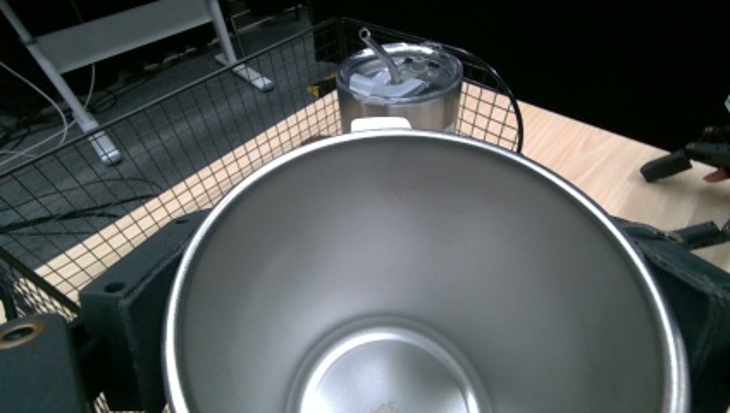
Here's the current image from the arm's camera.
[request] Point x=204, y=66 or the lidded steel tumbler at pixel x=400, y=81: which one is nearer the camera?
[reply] The lidded steel tumbler at pixel x=400, y=81 is closer.
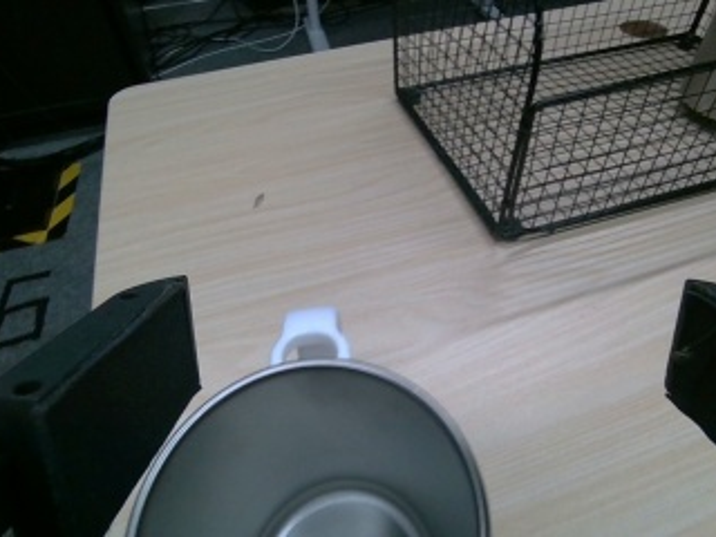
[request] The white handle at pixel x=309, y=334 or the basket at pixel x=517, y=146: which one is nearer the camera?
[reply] The white handle is closer.
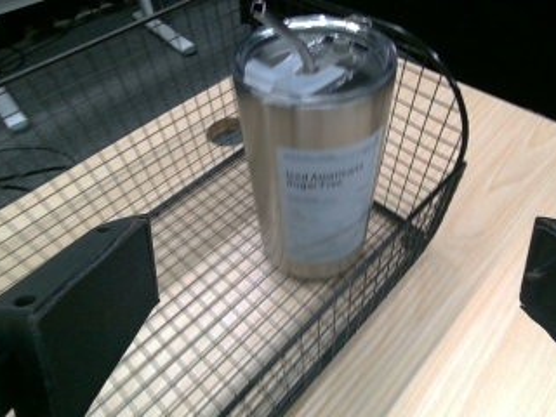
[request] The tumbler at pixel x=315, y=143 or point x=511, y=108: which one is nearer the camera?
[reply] The tumbler at pixel x=315, y=143 is closer.
